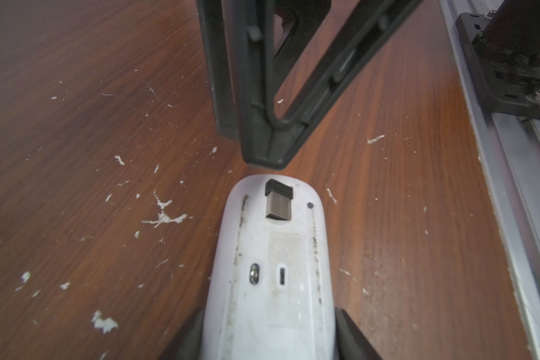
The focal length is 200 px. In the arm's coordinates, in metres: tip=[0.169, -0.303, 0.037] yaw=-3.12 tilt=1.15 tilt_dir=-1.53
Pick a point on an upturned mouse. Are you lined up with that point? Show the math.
Upturned mouse: pixel (271, 283)
Spot straight below the gripper: (269, 310)
Error right in the image ≈ 0.001 m
Error up in the image ≈ 0.007 m
Image right, in the arm's axes = (cos(yaw), sin(yaw)) = (cos(-3.12), sin(-3.12)) = (-1.000, -0.022)
Image up, in the arm's axes = (-sin(yaw), cos(yaw)) = (0.022, -1.000)
Move = error right · image right + error up · image up = 0.001 · (-1.000, -0.022) + 0.007 · (0.022, -1.000) = (-0.001, -0.007) m
Goal = tip + move = (0.169, -0.303) + (-0.001, -0.007) = (0.168, -0.310) m
Distance to move = √((-0.001)² + (-0.007)²) = 0.007 m
Lined up (within 0.02 m)? 0.007 < 0.02, so yes
